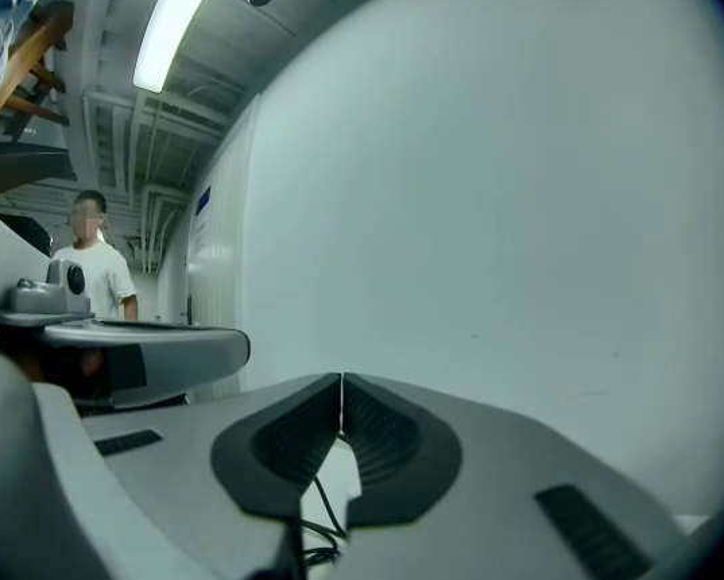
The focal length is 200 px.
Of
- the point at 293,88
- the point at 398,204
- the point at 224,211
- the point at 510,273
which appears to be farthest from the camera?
the point at 224,211

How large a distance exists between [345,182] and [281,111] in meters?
0.470

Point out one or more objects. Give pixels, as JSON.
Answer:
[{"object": "person", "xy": [93, 267]}]

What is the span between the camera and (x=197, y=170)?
108.1 cm

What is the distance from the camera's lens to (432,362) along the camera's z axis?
0.876 ft

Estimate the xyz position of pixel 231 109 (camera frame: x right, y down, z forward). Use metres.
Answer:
(-0.798, -1.116, 0.834)

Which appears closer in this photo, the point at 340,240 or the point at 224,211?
the point at 340,240

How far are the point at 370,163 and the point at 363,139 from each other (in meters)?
0.061

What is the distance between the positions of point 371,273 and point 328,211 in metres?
0.152

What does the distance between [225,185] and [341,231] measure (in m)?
0.713

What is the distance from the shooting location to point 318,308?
14.69 inches

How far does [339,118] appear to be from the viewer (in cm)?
35.0

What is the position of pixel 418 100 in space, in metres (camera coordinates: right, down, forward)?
(0.103, -0.313, 0.256)

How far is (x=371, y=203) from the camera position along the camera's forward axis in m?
0.309

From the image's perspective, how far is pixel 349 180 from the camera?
1.092 ft

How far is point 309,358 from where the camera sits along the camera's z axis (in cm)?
38.6

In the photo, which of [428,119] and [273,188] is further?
[273,188]

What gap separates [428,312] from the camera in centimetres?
26.7
